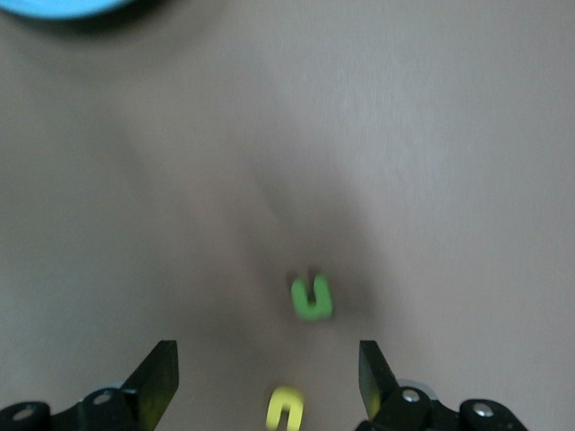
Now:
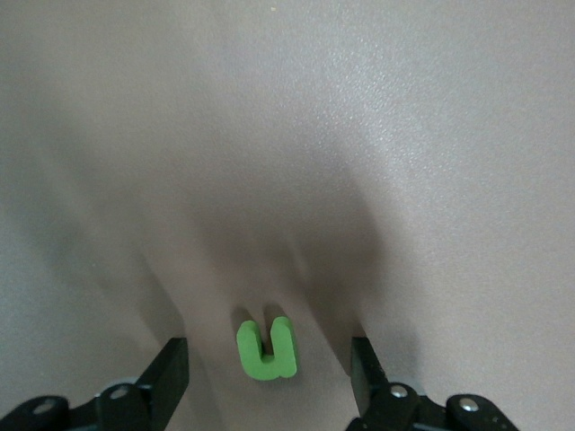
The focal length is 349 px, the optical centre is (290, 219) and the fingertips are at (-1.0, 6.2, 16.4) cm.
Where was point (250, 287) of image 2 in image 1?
[298, 257]
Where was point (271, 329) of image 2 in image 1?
[313, 283]
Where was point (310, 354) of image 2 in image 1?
[340, 301]
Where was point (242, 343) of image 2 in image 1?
[294, 295]
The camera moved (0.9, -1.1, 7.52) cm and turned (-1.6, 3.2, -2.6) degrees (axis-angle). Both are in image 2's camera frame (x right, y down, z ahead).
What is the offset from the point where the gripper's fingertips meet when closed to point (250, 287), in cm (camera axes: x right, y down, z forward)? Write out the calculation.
Match in image 1: (298, 257)
Lens distortion: small
Corrected for the turn = (298, 257) rotated by (1.6, -3.2, 2.6) degrees = (277, 247)
Disparity in y = 247 - 287 = -40 px
Pixels from centre = 247 - 219 = 28 px
Depth = (focal length · move down - pixels from centre · move ahead) / disparity = (349 · (-1.1) - 28 · 7.52) / (-40) = (-383.9 - 210.56) / (-40) = -594.46 / (-40) = 14.9 cm
Right of the camera = (x - centre x) · depth / focal length = (250 - 290) · 14.9 / 349 = -1.7 cm
Down from the camera = (y - centre y) · depth / focal length = (287 - 219) · 14.9 / 349 = 2.9 cm
From the fingertips = (right, down, depth) - fingertips = (-1.7, 2.9, 14.9) - (-1.0, 6.2, 16.4) = (-0.7, -3.3, -1.5) cm
Between the fingers? no
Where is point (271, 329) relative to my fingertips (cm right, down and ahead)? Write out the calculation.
Match in image 1: (313, 283)
Lens distortion: small
Corrected for the turn = (313, 283) rotated by (1.6, -3.2, 2.6) degrees = (291, 273)
Disparity in y = 273 - 329 = -56 px
Pixels from centre = 273 - 219 = 54 px
Depth = (focal length · move down - pixels from centre · move ahead) / disparity = (349 · (-1.1) - 54 · 7.52) / (-56) = (-383.9 - 406.08) / (-56) = -789.98 / (-56) = 14.1 cm
Right of the camera = (x - centre x) · depth / focal length = (271 - 290) · 14.1 / 349 = -0.8 cm
Down from the camera = (y - centre y) · depth / focal length = (329 - 219) · 14.1 / 349 = 4.4 cm
From the fingertips = (right, down, depth) - fingertips = (-0.8, 4.4, 14.1) - (-1.0, 6.2, 16.4) = (0.2, -1.8, -2.3) cm
Between the fingers? no
